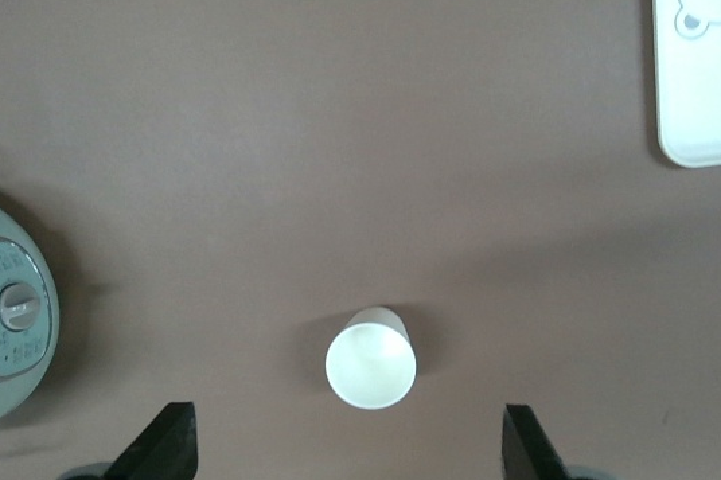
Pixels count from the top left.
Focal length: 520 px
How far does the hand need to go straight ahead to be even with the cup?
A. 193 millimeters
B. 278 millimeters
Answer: B
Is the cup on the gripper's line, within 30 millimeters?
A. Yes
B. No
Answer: B
